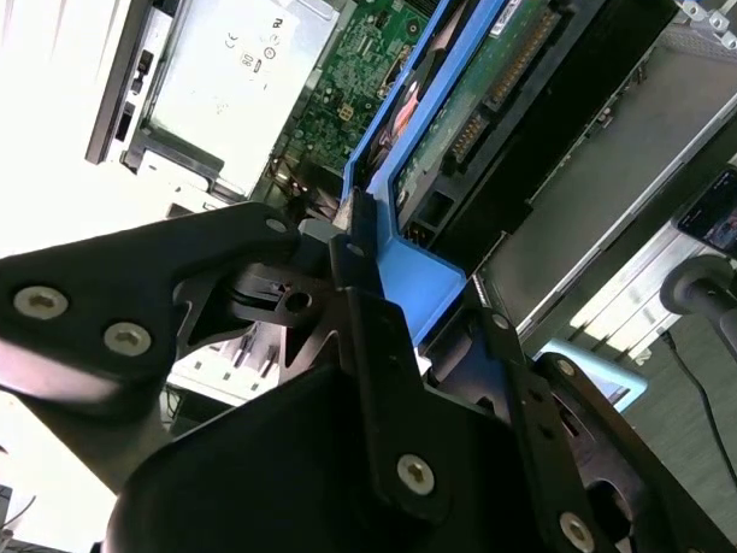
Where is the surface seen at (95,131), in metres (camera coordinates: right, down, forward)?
(-0.168, -0.089, 0.291)

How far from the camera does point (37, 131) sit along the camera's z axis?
1.504 ft

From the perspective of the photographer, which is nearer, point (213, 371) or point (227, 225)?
point (227, 225)

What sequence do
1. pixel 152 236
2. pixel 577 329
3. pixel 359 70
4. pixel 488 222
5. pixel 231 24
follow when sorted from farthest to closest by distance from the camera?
pixel 577 329, pixel 359 70, pixel 231 24, pixel 488 222, pixel 152 236

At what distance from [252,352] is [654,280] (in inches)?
19.39

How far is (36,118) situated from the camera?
1.481 feet

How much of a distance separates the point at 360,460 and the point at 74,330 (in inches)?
1.69

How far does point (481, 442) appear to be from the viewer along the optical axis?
3.28 inches

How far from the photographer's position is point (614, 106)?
437 millimetres

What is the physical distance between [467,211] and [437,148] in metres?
0.021

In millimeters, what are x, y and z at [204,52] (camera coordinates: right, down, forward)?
(-98, -133, 281)

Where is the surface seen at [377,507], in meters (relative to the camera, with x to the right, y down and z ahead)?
(0.001, 0.029, 0.060)

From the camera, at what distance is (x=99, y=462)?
6.1 centimetres

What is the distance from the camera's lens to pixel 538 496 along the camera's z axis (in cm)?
7.2

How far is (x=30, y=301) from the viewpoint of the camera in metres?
0.065

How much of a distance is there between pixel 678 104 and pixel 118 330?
40.8cm

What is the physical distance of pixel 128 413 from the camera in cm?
6.6

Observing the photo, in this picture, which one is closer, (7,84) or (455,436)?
(455,436)

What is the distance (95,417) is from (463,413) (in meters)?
0.060

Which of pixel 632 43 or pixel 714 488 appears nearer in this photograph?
pixel 632 43

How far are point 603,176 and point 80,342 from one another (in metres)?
0.410

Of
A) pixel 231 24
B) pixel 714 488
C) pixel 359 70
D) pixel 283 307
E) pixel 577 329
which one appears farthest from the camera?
pixel 714 488

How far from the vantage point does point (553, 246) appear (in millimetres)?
403
